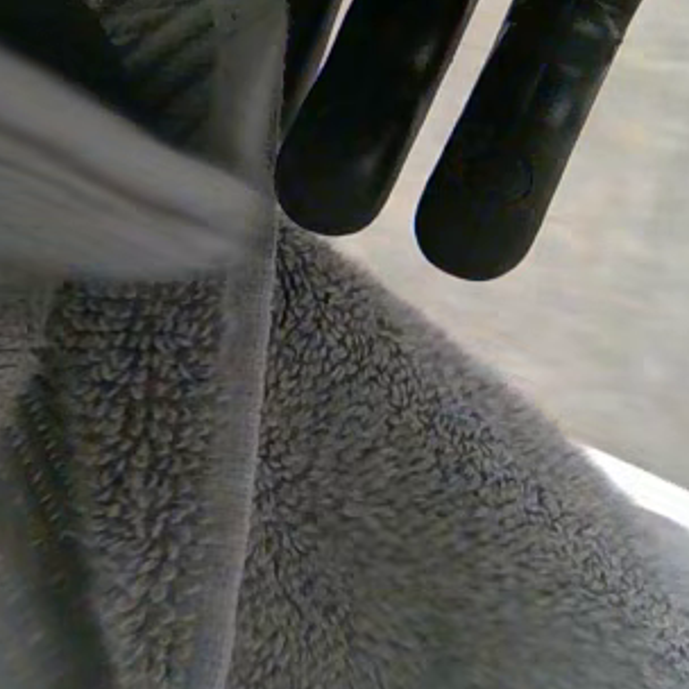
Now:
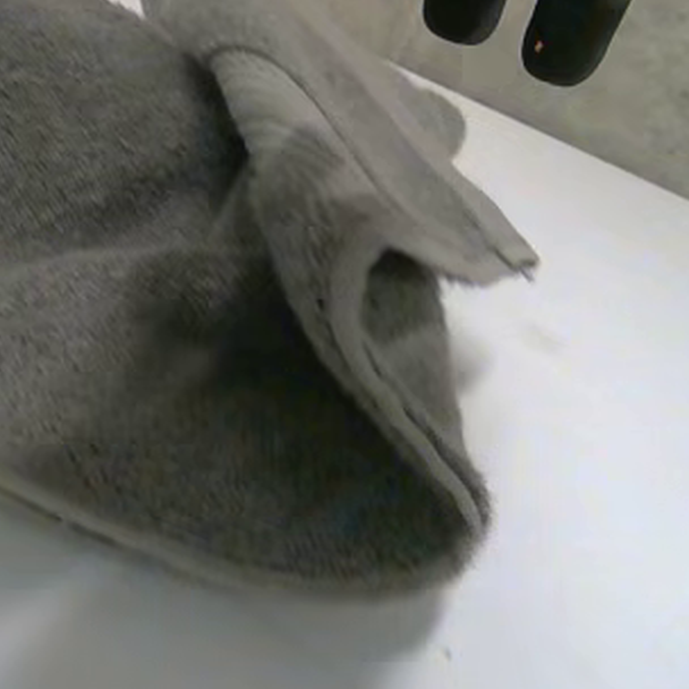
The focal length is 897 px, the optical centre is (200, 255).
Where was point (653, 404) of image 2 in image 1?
out of view
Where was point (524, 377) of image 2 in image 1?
out of view
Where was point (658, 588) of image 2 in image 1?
out of view
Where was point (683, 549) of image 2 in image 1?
out of view
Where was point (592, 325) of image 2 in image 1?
out of view
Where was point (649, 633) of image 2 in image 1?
out of view
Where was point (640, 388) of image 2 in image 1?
out of view
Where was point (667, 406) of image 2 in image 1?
out of view
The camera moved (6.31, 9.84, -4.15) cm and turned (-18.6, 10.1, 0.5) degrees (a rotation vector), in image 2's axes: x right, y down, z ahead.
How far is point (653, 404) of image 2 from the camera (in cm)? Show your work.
Same point in image 1: out of view, so can't triangulate
Estimated depth ~ 32.4 cm
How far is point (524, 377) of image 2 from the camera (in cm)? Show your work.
Same point in image 1: out of view, so can't triangulate
Estimated depth ~ 31.1 cm
